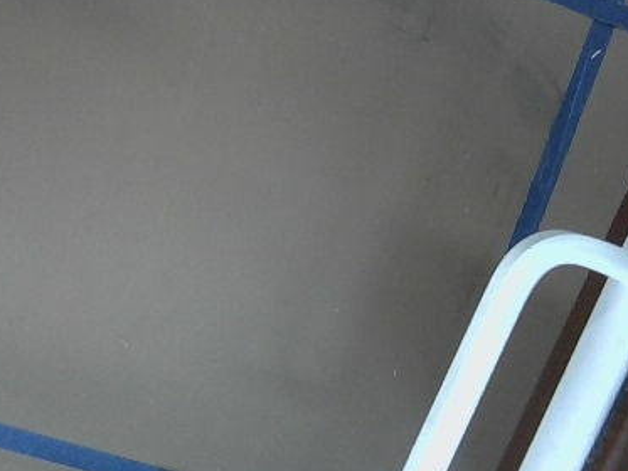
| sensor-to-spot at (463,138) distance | 316 millimeters |
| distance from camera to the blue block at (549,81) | not in the image |
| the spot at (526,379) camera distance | 336 millimeters |
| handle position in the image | (574,404) |
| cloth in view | no |
